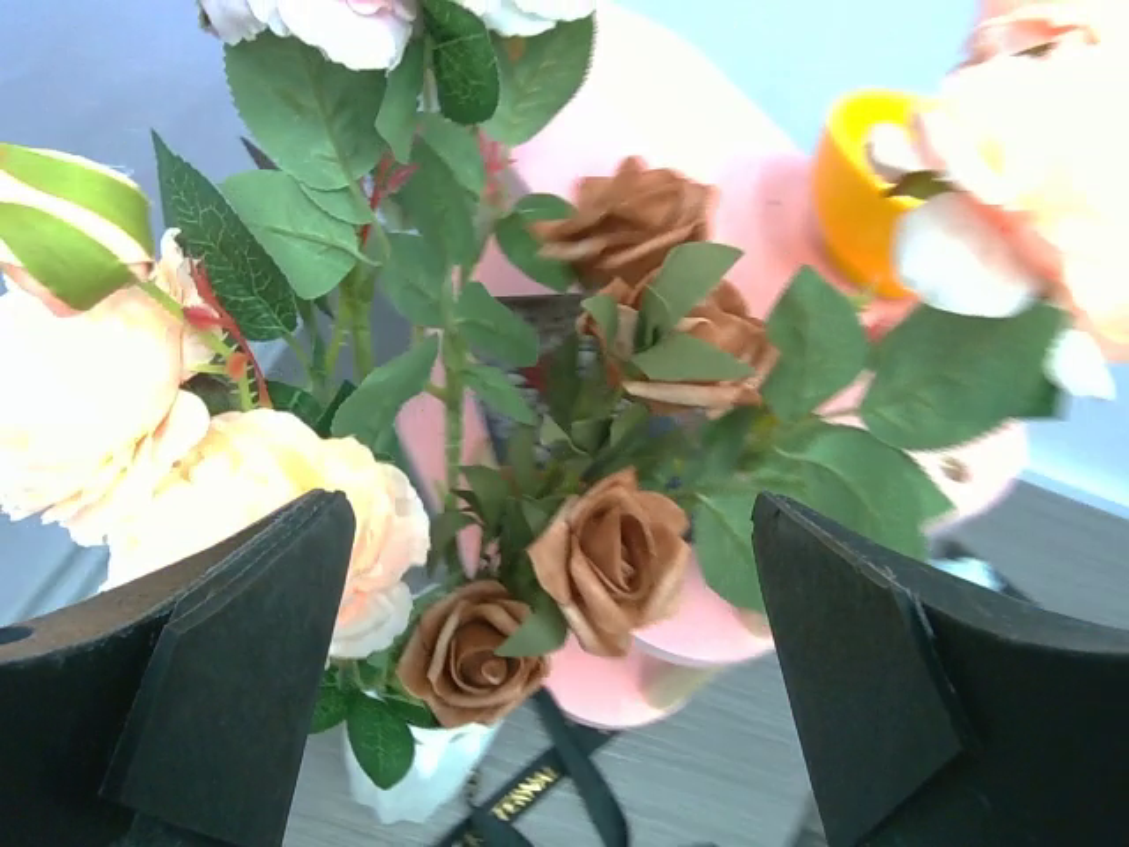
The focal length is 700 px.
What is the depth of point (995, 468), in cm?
28.8
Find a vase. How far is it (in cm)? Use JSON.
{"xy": [448, 754], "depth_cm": 31.5}
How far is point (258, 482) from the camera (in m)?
0.15
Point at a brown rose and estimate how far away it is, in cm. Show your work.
Position in the image: (609, 556)
Opposite edges: (561, 608), (678, 508)
Size in pixels = √((678 − 561)² + (608 − 508)²) = 154 px
Physical size ≈ 4.5 cm
Depth = focal length × physical size ÷ size in pixels = 700 × 4.5 ÷ 154 = 20.5 cm
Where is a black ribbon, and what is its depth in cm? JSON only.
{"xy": [567, 763], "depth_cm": 51.1}
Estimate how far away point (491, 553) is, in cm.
23.2
